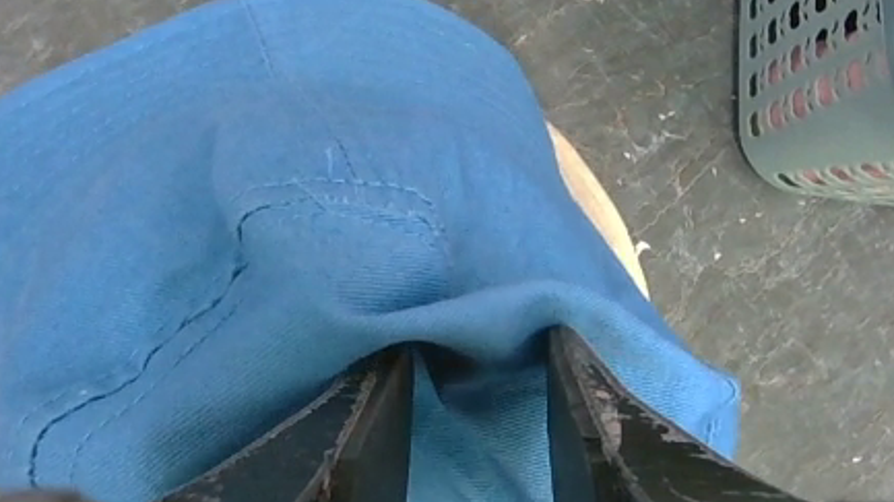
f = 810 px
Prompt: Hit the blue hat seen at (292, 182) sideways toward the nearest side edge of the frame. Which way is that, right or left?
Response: left

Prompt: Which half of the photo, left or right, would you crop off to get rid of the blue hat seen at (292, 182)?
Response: left

